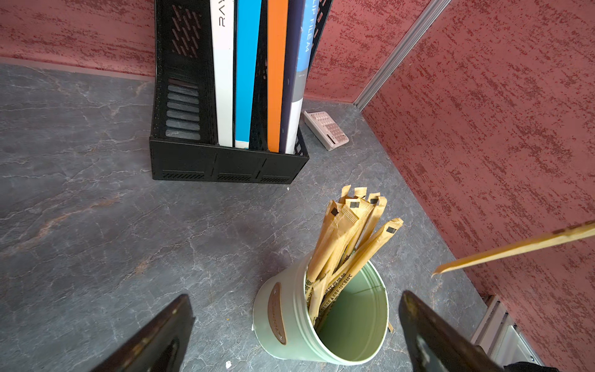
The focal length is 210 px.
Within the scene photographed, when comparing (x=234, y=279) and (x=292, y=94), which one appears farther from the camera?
(x=234, y=279)

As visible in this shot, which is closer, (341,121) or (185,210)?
(185,210)

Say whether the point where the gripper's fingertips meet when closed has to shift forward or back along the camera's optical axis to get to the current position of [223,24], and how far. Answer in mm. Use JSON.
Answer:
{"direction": "forward", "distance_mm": 104}

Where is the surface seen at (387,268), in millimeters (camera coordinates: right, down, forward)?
(207, 177, 467)

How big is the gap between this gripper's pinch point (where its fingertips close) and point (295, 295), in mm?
115

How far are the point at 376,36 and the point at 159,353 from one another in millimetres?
781

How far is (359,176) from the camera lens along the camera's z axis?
0.594 m

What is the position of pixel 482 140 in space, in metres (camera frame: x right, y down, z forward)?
(0.525, -0.115, 0.585)

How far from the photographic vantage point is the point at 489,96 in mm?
561

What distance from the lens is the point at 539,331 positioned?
54.1cm

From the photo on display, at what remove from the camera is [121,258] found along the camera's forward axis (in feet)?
0.878

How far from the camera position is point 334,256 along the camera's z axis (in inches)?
7.37

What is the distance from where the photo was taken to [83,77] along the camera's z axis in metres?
0.365

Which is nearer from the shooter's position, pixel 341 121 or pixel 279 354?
pixel 279 354

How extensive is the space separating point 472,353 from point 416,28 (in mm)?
849

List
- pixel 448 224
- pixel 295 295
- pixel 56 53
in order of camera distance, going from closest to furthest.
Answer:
pixel 295 295 → pixel 56 53 → pixel 448 224

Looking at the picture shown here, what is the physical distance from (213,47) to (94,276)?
0.283m

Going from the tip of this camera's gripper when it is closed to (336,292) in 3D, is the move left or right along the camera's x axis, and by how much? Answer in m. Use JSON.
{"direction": "right", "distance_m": 0.046}

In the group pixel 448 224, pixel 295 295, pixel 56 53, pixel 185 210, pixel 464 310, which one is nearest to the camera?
pixel 295 295

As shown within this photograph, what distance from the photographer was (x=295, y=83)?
0.262 metres

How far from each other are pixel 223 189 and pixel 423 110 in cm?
68.0

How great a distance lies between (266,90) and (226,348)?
326 millimetres

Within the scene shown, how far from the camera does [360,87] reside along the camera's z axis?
79.7 cm

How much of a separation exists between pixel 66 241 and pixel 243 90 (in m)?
0.274

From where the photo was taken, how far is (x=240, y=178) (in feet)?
1.283

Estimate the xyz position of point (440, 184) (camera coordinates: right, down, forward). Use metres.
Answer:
(0.473, 0.001, 0.680)

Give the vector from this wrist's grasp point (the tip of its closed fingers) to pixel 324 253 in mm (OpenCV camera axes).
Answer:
(25, 5, 84)
